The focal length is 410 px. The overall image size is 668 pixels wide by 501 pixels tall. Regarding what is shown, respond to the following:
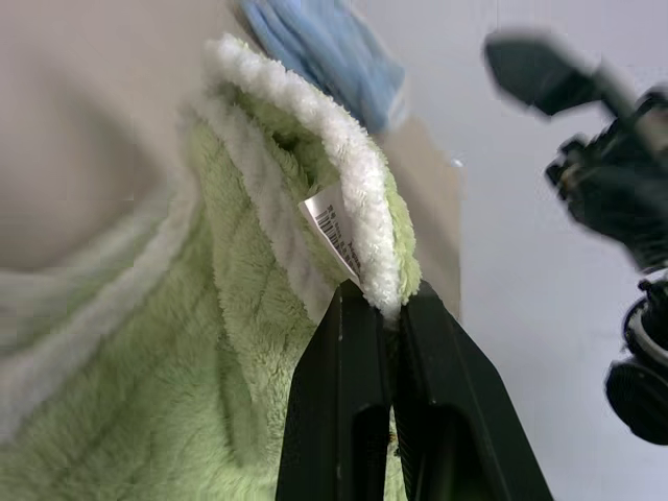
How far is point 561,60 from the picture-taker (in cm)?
18.8

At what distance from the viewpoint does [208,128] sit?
107 mm

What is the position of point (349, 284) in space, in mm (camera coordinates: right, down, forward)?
(3, 7, 77)

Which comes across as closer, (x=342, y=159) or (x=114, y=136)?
(x=342, y=159)

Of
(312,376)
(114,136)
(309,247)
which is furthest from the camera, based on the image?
(114,136)

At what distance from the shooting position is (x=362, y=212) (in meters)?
0.072

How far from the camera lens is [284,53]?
1.213ft

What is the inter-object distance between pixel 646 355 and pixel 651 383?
2.0 cm

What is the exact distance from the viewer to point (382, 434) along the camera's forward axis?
62mm

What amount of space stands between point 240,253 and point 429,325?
5.4cm

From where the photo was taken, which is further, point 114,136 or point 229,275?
point 114,136

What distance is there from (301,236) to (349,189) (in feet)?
0.077

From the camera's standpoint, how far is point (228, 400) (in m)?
0.111

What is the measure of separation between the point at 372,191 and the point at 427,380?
0.107 ft

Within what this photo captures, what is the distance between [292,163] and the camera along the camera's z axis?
0.101m

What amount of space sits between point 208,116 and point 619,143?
0.589 feet

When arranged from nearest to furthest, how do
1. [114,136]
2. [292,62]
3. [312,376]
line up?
[312,376] < [114,136] < [292,62]

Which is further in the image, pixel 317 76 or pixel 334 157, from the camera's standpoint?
pixel 317 76

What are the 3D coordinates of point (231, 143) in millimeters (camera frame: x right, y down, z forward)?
(-25, -26, 101)

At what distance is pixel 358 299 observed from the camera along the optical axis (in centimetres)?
7.3

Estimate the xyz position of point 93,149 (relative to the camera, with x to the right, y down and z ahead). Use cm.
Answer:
(-11.5, -4.8, 19.5)

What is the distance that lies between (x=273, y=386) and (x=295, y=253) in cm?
3.2

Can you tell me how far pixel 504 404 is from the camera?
0.062 meters
